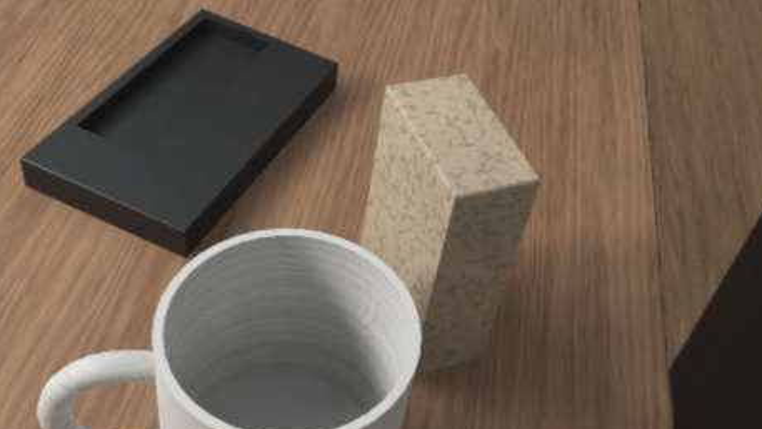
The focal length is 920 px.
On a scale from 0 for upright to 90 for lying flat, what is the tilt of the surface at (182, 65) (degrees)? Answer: about 89 degrees
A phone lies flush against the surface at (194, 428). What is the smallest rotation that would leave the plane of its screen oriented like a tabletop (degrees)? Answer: about 90 degrees
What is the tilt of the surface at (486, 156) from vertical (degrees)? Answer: about 90 degrees
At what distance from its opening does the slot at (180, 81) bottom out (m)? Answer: about 0.009 meters
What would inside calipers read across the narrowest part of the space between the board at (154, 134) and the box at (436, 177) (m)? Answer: about 0.069 meters
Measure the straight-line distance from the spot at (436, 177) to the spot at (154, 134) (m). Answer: about 0.192 meters
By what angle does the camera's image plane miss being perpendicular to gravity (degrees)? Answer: about 44 degrees
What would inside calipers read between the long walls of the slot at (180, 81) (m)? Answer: about 0.041 meters
